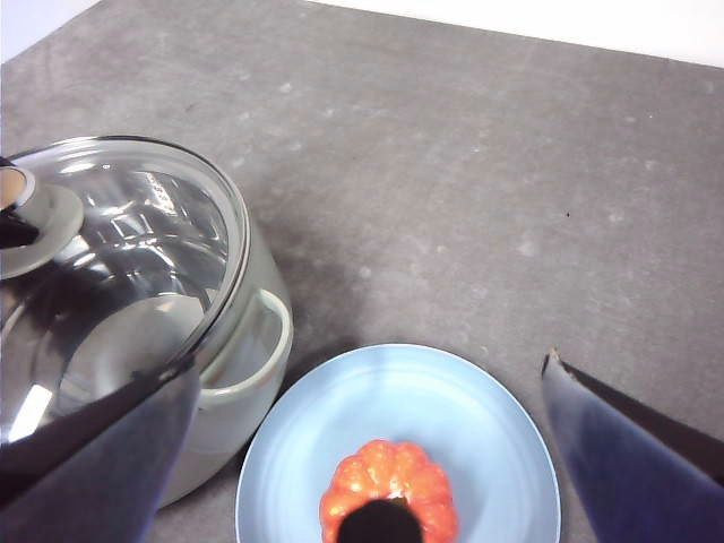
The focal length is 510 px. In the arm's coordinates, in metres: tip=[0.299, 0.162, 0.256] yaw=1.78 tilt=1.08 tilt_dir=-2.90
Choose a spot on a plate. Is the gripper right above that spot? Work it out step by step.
Plate: pixel (487, 441)
Spot straight below the gripper: below the picture
Error right in the picture ~ 0.069 m
Error up in the picture ~ 0.072 m
Picture right, in the arm's axes = (cos(yaw), sin(yaw)) = (cos(1.78), sin(1.78)) = (-0.208, 0.978)
Picture up, in the arm's axes = (-sin(yaw), cos(yaw)) = (-0.978, -0.208)
Move = error right * picture right + error up * picture up = 0.069 * (-0.208, 0.978) + 0.072 * (-0.978, -0.208) = (-0.085, 0.053) m
Goal = tip + move = (0.299, 0.162) + (-0.085, 0.053) = (0.214, 0.215) m
Distance to move = sqrt((-0.085)**2 + 0.053**2) = 0.100 m
Lined up (within 0.02 m)? 0.100 >= 0.02, so no
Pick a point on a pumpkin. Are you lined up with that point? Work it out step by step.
Pumpkin: pixel (385, 481)
Spot straight below the gripper: below the picture
Error right in the picture ~ 0.000 m
Error up in the picture ~ 0.031 m
Picture right, in the arm's axes = (cos(yaw), sin(yaw)) = (cos(1.78), sin(1.78)) = (-0.208, 0.978)
Picture up, in the arm's axes = (-sin(yaw), cos(yaw)) = (-0.978, -0.208)
Move = error right * picture right + error up * picture up = 0.000 * (-0.208, 0.978) + 0.031 * (-0.978, -0.208) = (-0.030, -0.006) m
Goal = tip + move = (0.299, 0.162) + (-0.030, -0.006) = (0.269, 0.156) m
Distance to move = sqrt((-0.030)**2 + (-0.006)**2) = 0.031 m
Lined up (within 0.02 m)? 0.031 >= 0.02, so no
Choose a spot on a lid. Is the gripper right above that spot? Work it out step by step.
Lid: pixel (125, 249)
Spot straight below the gripper: below the picture
Error right in the picture ~ -0.205 m
Error up in the picture ~ 0.212 m
Picture right, in the arm's axes = (cos(yaw), sin(yaw)) = (cos(1.78), sin(1.78)) = (-0.208, 0.978)
Picture up, in the arm's axes = (-sin(yaw), cos(yaw)) = (-0.978, -0.208)
Move = error right * picture right + error up * picture up = -0.205 * (-0.208, 0.978) + 0.212 * (-0.978, -0.208) = (-0.165, -0.245) m
Goal = tip + move = (0.299, 0.162) + (-0.165, -0.245) = (0.134, -0.083) m
Distance to move = sqrt((-0.165)**2 + (-0.245)**2) = 0.295 m
Lined up (within 0.02 m)? 0.295 >= 0.02, so no
